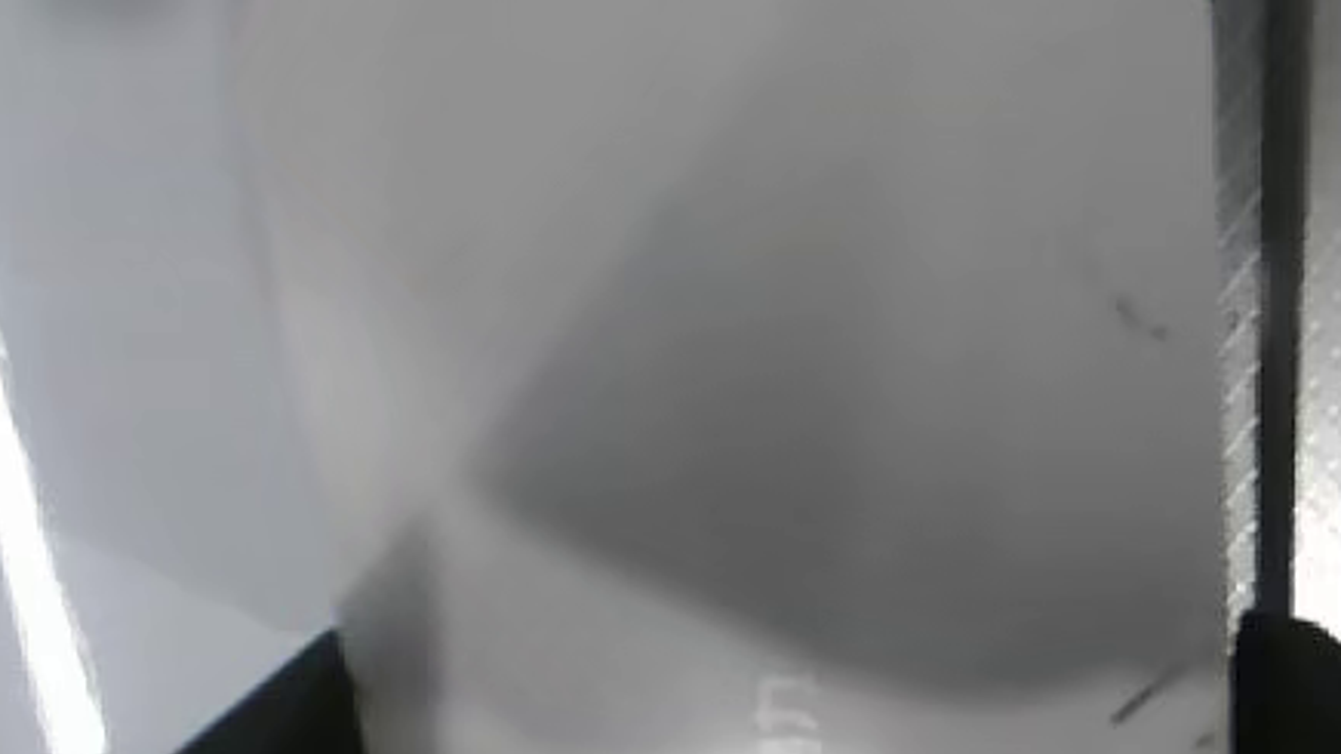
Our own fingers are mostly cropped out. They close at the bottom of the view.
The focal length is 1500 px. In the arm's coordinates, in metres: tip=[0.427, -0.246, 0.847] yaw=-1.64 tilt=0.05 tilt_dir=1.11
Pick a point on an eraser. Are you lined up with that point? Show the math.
Eraser: at (758, 493)
Where the gripper would land: (813, 719)
Offset right in the picture ~ -0.003 m
Offset up in the picture ~ 0.026 m
Picture right, in the arm's axes = (cos(yaw), sin(yaw)) = (cos(-1.64), sin(-1.64)) = (-0.069, -0.998)
Picture up, in the arm's axes = (-sin(yaw), cos(yaw)) = (0.998, -0.069)
Move = offset right * picture right + offset up * picture up = -0.003 * (-0.069, -0.998) + 0.026 * (0.998, -0.069) = (0.026, 0.001) m
Goal = tip + move = (0.427, -0.246) + (0.026, 0.001) = (0.453, -0.245) m
Length of the move = sqrt(0.026**2 + 0.001**2) = 0.026 m
Lined up (within 0.02 m)? 0.026 >= 0.02, so no
